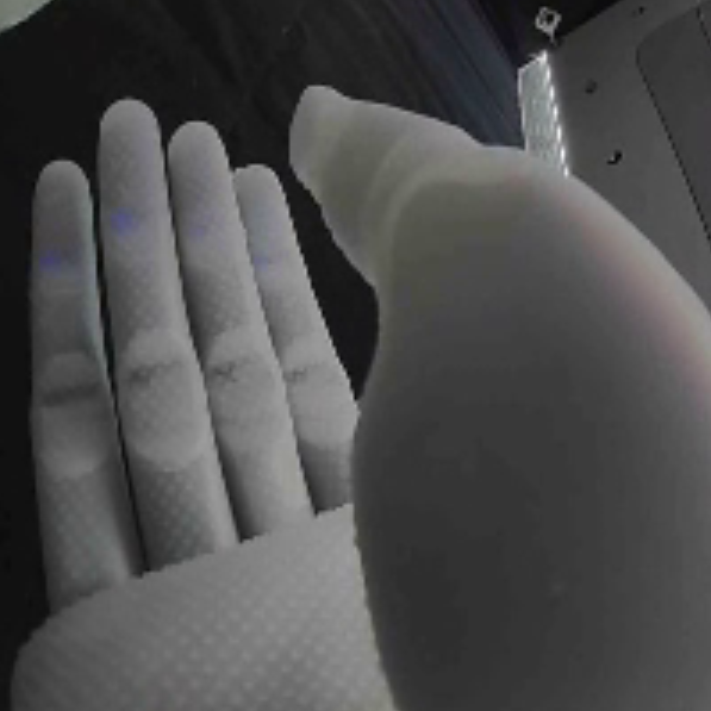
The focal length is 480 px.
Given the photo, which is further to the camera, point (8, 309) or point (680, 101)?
point (680, 101)

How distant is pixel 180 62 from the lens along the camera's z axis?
2.585ft

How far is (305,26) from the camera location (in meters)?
1.116

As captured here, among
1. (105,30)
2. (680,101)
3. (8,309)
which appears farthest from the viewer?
(680,101)

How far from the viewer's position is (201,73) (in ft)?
2.701

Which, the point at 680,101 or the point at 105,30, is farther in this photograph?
the point at 680,101

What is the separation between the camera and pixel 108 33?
670 mm

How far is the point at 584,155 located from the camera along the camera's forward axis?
1994 millimetres

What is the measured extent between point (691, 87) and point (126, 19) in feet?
7.027

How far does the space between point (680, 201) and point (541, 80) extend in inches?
50.95

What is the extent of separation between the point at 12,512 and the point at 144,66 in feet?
1.940

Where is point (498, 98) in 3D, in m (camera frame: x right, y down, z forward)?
(0.736, -1.068, 2.271)

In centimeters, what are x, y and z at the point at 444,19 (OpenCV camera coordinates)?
(39.6, -123.8, 196.4)

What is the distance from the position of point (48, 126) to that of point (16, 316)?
224 millimetres

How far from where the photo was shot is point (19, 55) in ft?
1.779

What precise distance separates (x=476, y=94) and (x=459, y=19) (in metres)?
0.405

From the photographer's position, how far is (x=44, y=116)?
570 millimetres

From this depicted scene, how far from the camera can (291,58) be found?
1045mm

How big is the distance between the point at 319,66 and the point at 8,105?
79.1 cm

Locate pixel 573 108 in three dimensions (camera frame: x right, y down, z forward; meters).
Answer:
(1.123, -1.012, 2.178)

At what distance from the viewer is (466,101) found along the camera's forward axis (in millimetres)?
1891

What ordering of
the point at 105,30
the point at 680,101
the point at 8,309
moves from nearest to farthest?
the point at 8,309
the point at 105,30
the point at 680,101
